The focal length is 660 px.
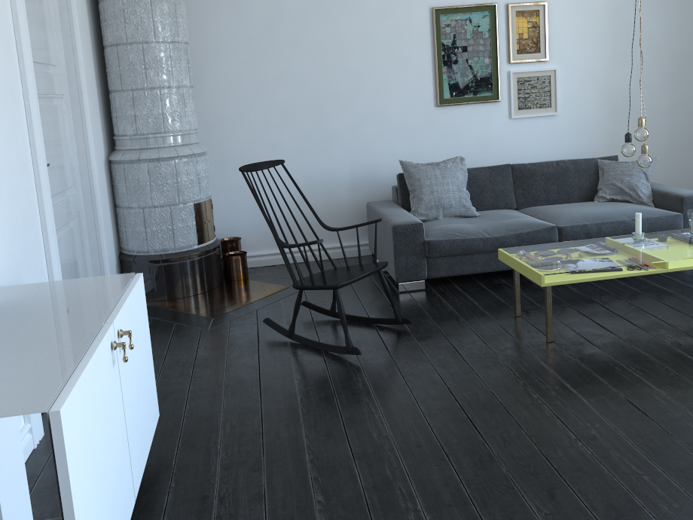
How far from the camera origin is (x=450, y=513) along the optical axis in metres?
2.28

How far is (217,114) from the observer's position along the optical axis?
5.24 meters

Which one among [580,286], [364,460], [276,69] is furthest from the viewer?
[276,69]

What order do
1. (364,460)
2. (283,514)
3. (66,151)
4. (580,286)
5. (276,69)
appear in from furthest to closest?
(276,69)
(580,286)
(66,151)
(364,460)
(283,514)

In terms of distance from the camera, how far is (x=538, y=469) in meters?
2.49

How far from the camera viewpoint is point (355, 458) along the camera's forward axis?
2.64 m

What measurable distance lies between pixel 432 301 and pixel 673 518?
2332mm

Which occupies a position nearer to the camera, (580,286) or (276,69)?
(580,286)

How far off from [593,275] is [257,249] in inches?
114

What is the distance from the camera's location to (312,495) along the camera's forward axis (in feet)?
8.00

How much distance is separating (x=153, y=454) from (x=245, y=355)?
1008mm

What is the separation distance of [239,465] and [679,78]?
5163 millimetres

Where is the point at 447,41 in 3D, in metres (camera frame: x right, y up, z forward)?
(0.84, 1.81, 5.37)

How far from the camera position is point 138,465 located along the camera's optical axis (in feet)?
7.75

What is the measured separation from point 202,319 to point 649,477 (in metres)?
2.82

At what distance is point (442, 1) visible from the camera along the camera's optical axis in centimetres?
528

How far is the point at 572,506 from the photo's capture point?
2267 mm

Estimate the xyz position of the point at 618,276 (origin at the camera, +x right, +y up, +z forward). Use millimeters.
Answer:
(1420, -86, 3478)

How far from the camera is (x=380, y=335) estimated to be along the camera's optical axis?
3.88 m

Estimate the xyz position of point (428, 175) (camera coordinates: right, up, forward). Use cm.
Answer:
(62, 64, 498)

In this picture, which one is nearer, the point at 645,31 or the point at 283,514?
the point at 283,514

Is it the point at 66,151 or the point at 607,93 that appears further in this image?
the point at 607,93

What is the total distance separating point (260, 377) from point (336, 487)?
3.66 ft
